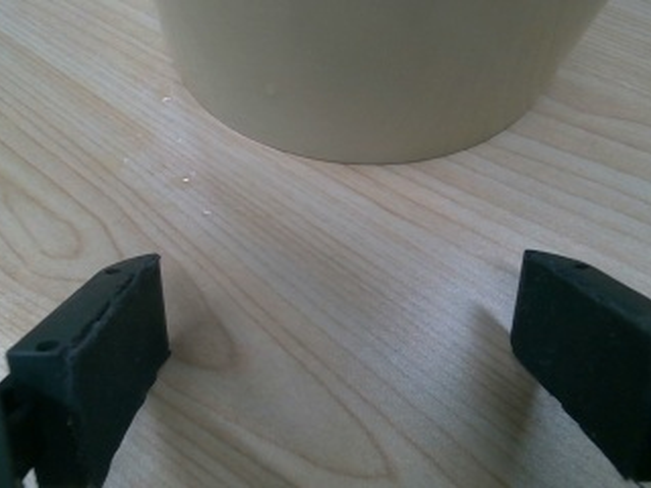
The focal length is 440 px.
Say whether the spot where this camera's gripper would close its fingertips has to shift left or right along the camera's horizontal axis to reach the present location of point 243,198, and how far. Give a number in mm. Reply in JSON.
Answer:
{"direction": "left", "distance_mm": 25}

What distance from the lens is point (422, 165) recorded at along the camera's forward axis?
0.419 ft

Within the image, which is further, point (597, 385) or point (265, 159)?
point (265, 159)

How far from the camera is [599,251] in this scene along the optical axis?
0.117 metres

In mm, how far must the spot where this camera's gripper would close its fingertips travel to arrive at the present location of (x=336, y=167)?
33

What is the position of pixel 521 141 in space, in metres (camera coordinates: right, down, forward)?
(0.058, -0.031, 0.134)

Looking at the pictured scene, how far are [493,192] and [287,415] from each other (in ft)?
0.264

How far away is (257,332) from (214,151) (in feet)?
0.184

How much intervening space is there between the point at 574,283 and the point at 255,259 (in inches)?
2.71

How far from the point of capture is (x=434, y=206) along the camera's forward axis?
12.1cm

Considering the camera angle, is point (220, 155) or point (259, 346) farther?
point (220, 155)

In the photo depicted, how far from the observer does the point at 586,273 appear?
3.12 inches

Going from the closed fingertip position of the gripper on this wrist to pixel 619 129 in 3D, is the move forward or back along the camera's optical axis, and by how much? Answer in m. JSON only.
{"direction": "forward", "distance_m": 0.025}

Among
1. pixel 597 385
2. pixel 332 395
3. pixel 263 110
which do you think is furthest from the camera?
pixel 263 110

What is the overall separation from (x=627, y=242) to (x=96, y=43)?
0.174 metres

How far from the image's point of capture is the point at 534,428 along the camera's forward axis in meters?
0.095

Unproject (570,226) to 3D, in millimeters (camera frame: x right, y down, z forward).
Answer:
(65, -5, 120)

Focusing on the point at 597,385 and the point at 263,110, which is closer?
the point at 597,385

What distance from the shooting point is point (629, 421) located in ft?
0.215

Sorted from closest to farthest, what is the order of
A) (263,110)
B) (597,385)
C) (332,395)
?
(597,385)
(332,395)
(263,110)

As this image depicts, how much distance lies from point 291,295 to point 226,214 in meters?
0.029

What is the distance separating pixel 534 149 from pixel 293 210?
0.241 ft

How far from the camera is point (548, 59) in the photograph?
117 millimetres

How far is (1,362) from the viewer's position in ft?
0.311

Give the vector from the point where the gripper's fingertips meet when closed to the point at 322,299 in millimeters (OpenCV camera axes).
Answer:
(-4, 5, -6)

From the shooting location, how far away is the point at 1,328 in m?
0.099

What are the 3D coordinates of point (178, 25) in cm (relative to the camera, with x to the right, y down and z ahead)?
(-3.9, -5.7, 11.4)
